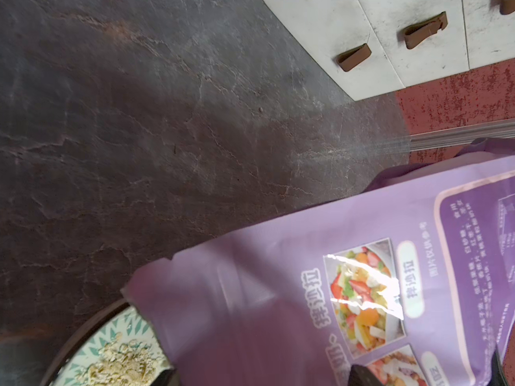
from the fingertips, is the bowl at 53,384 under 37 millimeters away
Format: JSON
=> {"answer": false}
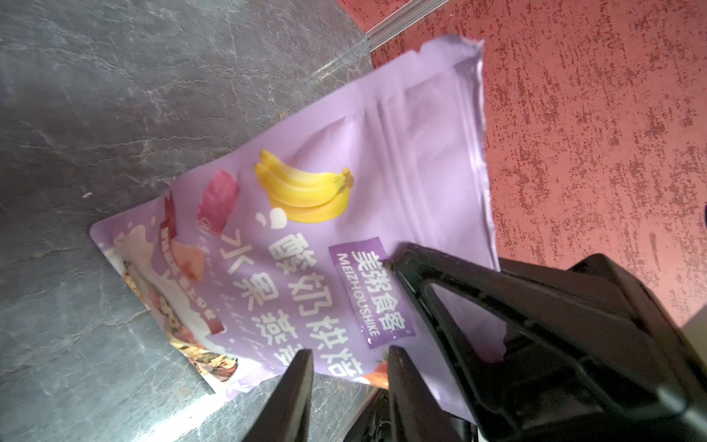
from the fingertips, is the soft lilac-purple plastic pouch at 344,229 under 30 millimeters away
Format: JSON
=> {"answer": false}
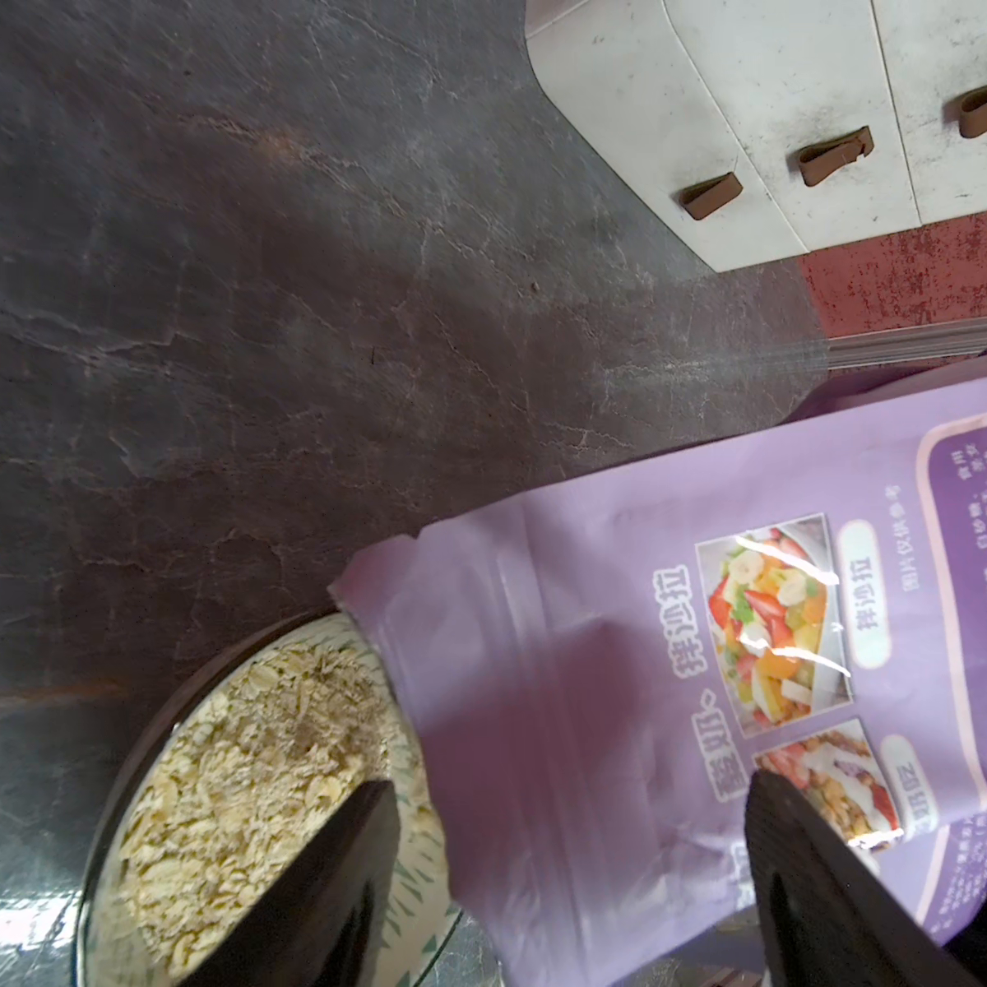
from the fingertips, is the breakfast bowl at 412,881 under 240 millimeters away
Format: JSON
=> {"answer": true}
